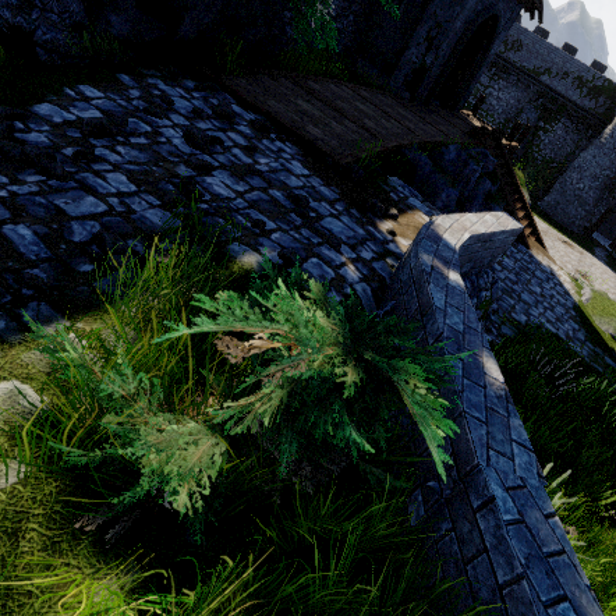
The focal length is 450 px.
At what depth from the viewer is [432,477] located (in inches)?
108

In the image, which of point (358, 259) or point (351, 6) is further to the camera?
point (351, 6)

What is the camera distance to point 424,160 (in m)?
10.8

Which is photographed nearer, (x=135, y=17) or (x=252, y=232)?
(x=252, y=232)

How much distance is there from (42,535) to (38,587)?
20 cm

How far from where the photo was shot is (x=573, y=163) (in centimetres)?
3425

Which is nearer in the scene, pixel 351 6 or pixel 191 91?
pixel 191 91

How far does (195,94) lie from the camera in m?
6.70

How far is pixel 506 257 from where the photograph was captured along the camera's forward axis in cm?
1415

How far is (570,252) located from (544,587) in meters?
30.7

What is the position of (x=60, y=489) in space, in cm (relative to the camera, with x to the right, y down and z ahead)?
(-109, 81, 210)

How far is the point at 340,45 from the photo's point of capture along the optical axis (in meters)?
15.3

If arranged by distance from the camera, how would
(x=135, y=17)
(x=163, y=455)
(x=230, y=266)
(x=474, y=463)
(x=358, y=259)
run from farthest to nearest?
(x=135, y=17), (x=358, y=259), (x=230, y=266), (x=474, y=463), (x=163, y=455)

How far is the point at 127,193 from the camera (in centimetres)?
410

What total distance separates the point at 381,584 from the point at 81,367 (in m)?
1.92

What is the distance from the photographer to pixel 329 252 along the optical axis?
4766 millimetres

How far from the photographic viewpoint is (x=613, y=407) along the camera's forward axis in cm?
892

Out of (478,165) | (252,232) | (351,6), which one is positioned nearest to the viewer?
(252,232)

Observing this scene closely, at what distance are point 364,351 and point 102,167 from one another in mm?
3456

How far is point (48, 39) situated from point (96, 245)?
4.64 meters

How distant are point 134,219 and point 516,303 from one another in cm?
1045

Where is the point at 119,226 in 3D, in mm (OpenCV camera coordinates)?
(-1460, -638, 3697)

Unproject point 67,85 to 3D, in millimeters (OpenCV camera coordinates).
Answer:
(-2746, -2573, 5538)
